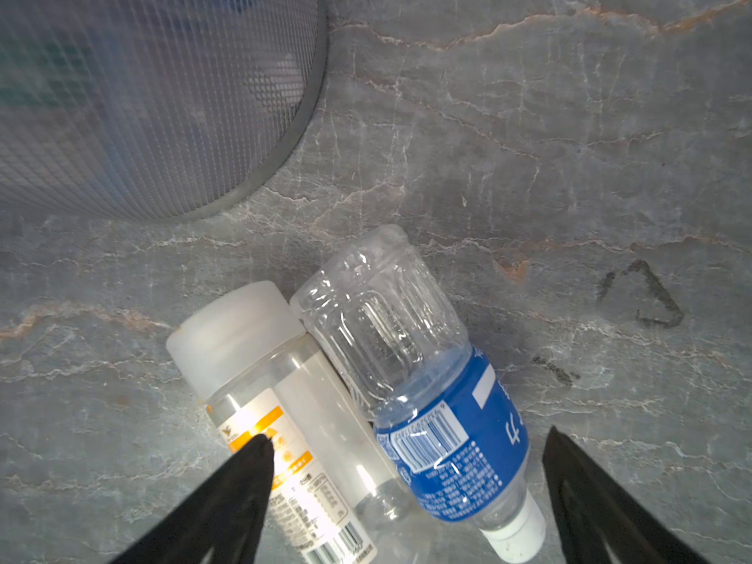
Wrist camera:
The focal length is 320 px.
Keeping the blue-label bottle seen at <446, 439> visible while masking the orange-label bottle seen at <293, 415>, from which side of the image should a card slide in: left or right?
left
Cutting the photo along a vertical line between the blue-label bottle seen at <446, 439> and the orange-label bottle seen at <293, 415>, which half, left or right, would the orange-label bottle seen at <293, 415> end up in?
left
